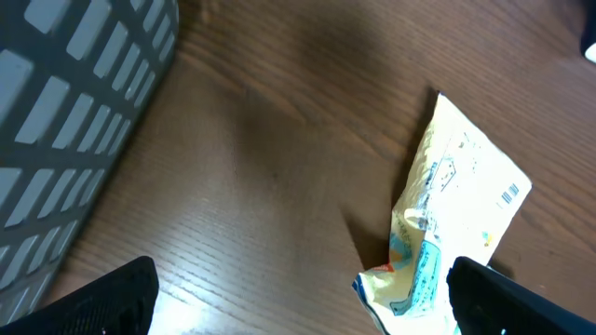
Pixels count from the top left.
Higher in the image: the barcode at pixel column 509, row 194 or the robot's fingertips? the barcode at pixel column 509, row 194
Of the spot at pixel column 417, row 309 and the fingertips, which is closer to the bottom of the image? the spot at pixel column 417, row 309
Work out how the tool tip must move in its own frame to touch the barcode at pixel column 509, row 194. 7.3in to the right; 2.5in down; 6.2in forward
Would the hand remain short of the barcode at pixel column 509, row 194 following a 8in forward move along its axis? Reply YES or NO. NO
